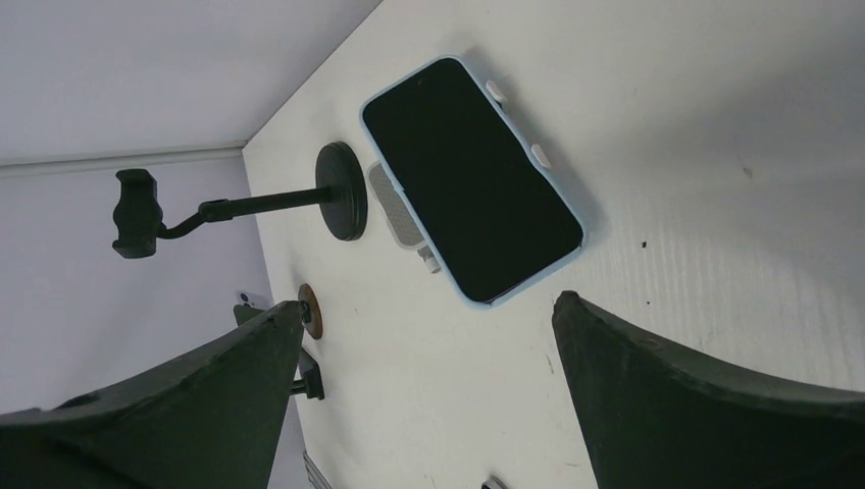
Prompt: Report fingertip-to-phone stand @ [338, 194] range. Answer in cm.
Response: 34.9cm

